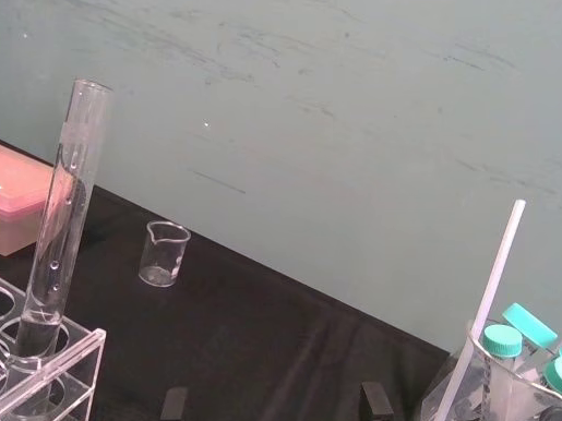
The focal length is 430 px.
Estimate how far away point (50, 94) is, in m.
0.844
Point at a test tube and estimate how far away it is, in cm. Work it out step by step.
Pixel: (82, 137)
Opposite edges: (43, 216), (83, 224)
Apparent size = sqrt((83 - 43)^2 + (224 - 216)^2) = 41 px
True size: about 1.5 cm
Depth = focal length * true size / apparent size = 430 * 1.5 / 41 = 15.7 cm
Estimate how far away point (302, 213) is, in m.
0.754
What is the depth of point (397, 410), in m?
0.350
